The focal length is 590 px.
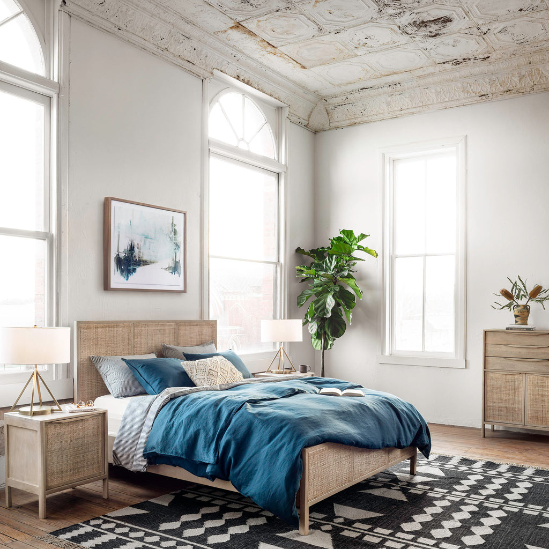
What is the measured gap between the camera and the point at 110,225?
16.3 ft

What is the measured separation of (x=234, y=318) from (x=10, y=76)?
10.6 feet

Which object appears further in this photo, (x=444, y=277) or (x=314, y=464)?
(x=444, y=277)

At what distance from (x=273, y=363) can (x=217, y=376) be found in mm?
2316

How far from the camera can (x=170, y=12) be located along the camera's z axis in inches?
208

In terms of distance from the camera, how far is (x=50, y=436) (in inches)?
143

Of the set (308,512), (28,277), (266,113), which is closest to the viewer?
(308,512)

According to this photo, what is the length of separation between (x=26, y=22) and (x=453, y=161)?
4.72m

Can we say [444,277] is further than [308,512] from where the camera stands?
Yes

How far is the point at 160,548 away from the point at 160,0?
4282mm

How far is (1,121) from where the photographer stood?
169 inches

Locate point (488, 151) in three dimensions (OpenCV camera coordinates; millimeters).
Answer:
(2398, -1377, 6625)

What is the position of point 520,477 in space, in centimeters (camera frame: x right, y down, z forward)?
(190, 156, 456)

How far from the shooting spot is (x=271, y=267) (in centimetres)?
711

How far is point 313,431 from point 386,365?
3.86m

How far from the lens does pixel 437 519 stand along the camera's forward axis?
3.63m

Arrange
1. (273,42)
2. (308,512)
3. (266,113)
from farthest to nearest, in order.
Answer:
(266,113), (273,42), (308,512)

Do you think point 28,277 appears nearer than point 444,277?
Yes

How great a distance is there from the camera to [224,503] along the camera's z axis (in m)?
3.91

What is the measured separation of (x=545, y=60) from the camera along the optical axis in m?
6.17

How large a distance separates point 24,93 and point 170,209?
1.62 metres

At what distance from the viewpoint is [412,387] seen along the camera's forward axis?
699 centimetres

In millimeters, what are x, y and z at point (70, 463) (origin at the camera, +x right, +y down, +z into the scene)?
(-1294, 1199, 3754)
